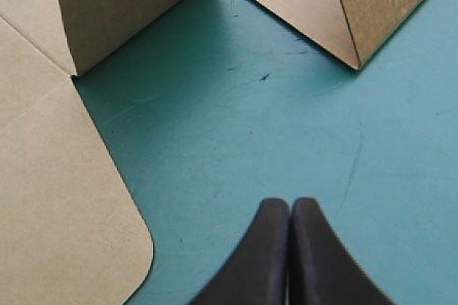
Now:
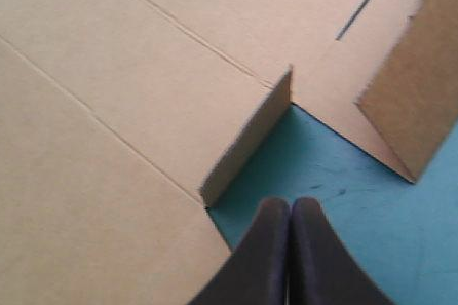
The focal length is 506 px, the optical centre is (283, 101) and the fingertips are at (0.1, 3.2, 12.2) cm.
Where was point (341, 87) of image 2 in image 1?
out of view
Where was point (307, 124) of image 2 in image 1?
out of view
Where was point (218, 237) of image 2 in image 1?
[83, 115]
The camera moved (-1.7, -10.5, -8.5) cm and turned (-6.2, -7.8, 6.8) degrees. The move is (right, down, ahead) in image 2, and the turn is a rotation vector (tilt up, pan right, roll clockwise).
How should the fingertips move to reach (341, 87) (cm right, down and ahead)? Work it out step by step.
Match in image 1: out of view, so can't triangulate
Depth by eye ≈ 37.3 cm
Right of the camera = (x - centre x) · depth / focal length = (341 - 283) · 37.3 / 506 = 4.3 cm
Down from the camera = (y - centre y) · depth / focal length = (87 - 101) · 37.3 / 506 = -1.0 cm
Offset = (right, down, depth) - fingertips = (4.3, -1.0, 37.3) - (0.1, 3.2, 12.2) = (4.2, -4.2, 25.1) cm
Is that point where the fingertips would close? no
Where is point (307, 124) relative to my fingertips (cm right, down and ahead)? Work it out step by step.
Match in image 1: out of view, so can't triangulate
Depth by eye ≈ 36.7 cm
Right of the camera = (x - centre x) · depth / focal length = (307 - 283) · 36.7 / 506 = 1.7 cm
Down from the camera = (y - centre y) · depth / focal length = (124 - 101) · 36.7 / 506 = 1.7 cm
Offset = (right, down, depth) - fingertips = (1.7, 1.7, 36.7) - (0.1, 3.2, 12.2) = (1.6, -1.5, 24.5) cm
Is that point where the fingertips would close? no
